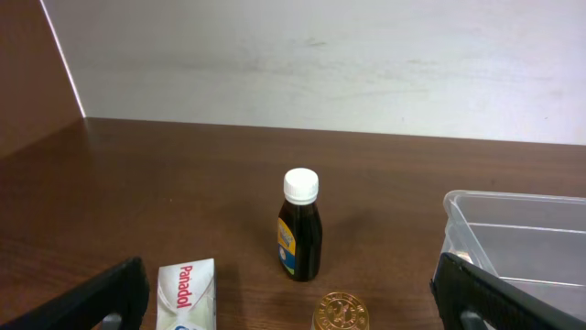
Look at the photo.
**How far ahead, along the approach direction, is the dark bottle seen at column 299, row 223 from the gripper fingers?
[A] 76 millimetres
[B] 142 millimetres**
[B] 142 millimetres

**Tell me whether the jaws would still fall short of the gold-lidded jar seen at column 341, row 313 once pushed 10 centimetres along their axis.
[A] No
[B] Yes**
[A] No

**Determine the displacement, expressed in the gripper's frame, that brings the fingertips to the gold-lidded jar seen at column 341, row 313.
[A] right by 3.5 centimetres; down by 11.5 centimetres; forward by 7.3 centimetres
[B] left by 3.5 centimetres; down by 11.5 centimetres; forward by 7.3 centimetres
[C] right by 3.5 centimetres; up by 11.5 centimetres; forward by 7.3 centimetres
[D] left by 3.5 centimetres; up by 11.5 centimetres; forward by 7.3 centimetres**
[A] right by 3.5 centimetres; down by 11.5 centimetres; forward by 7.3 centimetres

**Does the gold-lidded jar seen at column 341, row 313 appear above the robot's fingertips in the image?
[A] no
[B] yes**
[A] no

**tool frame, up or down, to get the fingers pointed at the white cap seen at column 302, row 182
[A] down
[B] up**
[A] down

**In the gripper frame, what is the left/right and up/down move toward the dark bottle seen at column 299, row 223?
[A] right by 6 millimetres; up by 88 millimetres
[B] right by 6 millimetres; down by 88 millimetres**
[B] right by 6 millimetres; down by 88 millimetres

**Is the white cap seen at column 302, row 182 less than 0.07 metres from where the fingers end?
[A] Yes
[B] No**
[B] No

